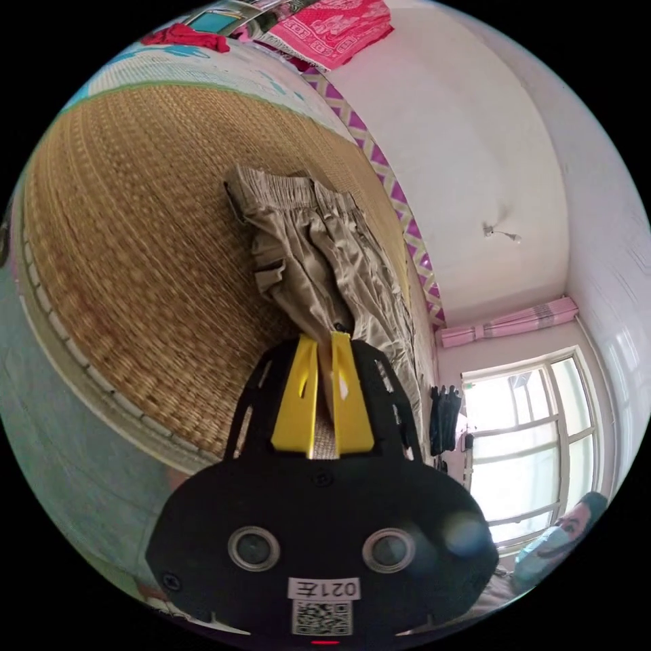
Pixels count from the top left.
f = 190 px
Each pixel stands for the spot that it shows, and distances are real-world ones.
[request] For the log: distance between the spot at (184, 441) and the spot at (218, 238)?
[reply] 24.8 centimetres
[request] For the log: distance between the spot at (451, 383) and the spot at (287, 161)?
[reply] 291.8 centimetres
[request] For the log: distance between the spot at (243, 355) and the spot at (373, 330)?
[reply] 32.5 centimetres
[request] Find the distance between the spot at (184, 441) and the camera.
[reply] Its depth is about 14.3 centimetres.
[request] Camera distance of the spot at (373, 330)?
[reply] Looks like 46.2 centimetres.
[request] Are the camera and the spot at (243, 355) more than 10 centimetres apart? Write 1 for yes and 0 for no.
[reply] 1
